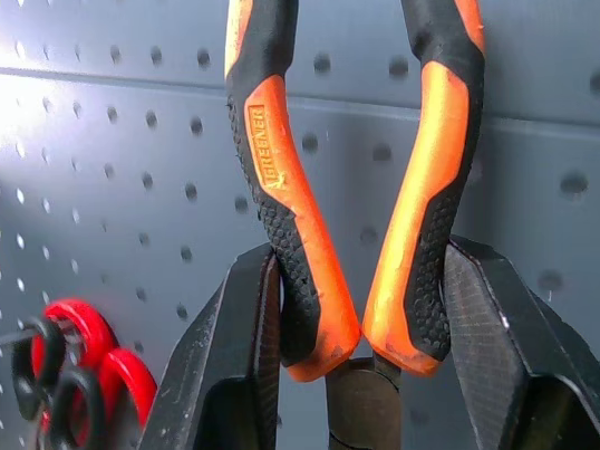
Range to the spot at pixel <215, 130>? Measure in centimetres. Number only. 15.1
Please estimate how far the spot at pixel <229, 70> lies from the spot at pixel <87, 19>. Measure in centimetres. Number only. 13.2
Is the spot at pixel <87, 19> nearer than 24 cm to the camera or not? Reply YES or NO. YES
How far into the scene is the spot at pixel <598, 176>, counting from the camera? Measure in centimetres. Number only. 9.8
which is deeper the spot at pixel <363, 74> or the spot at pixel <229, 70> spot at pixel <363, 74>
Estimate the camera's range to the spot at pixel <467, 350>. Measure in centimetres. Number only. 7.6
